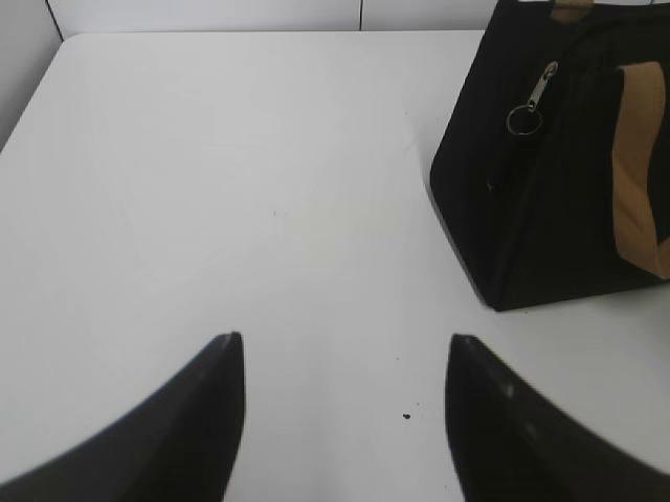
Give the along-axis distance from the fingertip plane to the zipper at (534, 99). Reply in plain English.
25.0 cm forward.
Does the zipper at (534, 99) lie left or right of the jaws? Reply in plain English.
Right!
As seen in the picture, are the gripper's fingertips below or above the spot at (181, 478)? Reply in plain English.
The gripper's fingertips appear above the spot at (181, 478) in the picture.
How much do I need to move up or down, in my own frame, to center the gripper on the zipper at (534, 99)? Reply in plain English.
I'd say 3.6 cm up.
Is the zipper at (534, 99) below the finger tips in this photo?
No.
